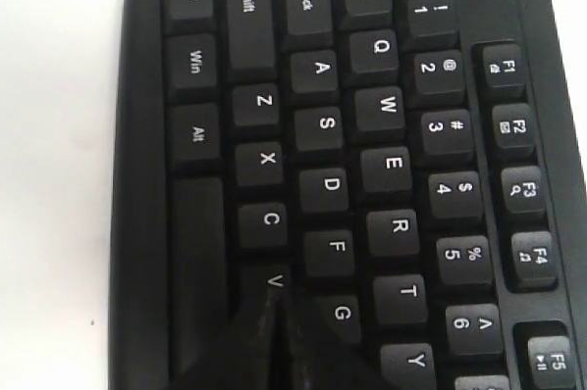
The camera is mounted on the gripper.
What's the distance from the claw tips to the keyboard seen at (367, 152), in inches? Answer in a sentence.
The fingertips are 2.5in from the keyboard.
